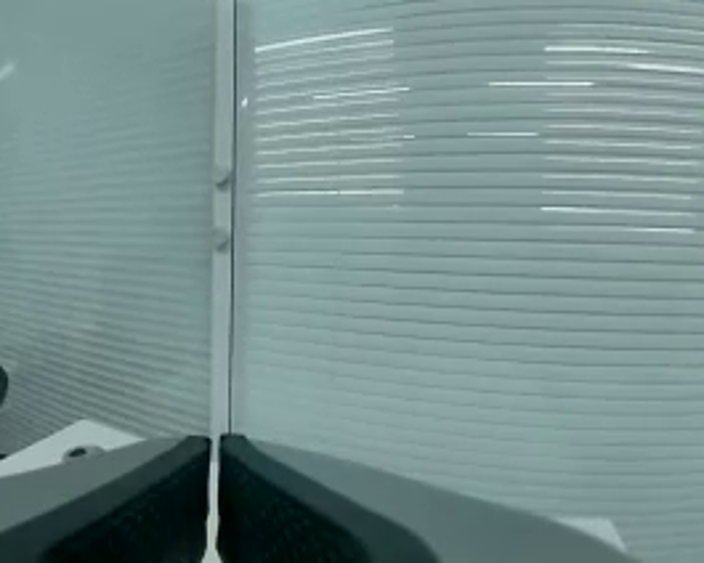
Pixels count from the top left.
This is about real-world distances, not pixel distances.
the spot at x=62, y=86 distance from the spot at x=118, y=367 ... 62 centimetres
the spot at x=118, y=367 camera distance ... 68 centimetres
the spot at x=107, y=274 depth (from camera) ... 66 centimetres
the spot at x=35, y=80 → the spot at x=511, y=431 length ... 114 centimetres
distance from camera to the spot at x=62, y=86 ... 63 centimetres
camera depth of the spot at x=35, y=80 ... 65 centimetres
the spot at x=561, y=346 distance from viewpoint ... 55 centimetres
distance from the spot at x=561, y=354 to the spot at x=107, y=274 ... 76 centimetres
